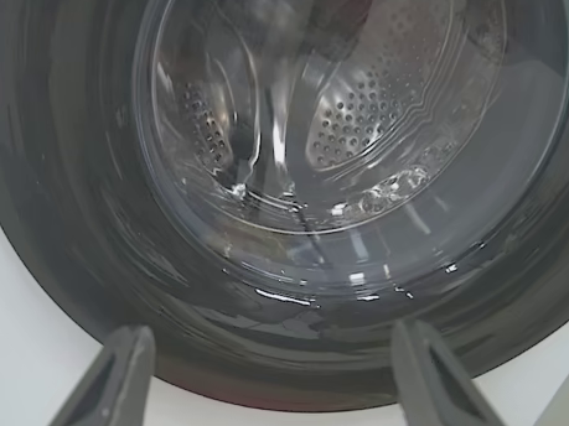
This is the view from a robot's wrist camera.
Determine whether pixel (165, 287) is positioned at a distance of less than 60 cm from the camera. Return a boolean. True
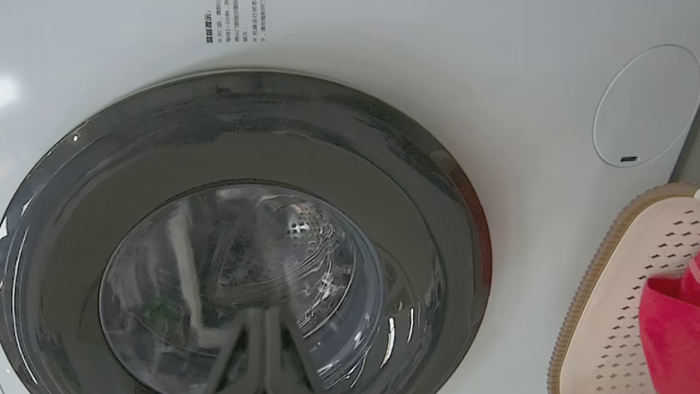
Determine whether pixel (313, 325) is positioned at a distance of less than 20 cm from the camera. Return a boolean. False
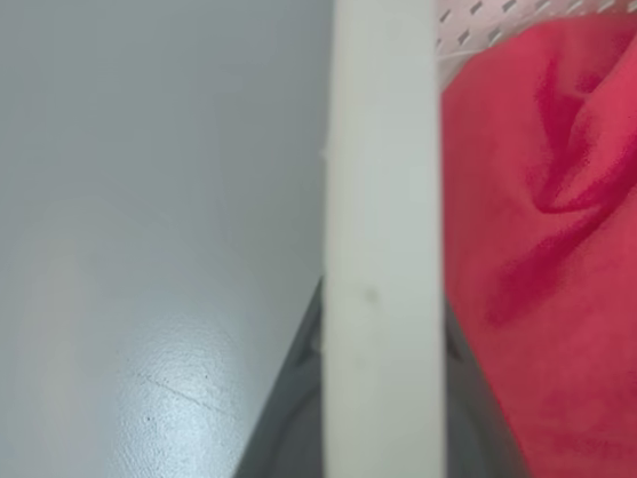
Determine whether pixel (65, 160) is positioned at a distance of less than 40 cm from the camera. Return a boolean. True
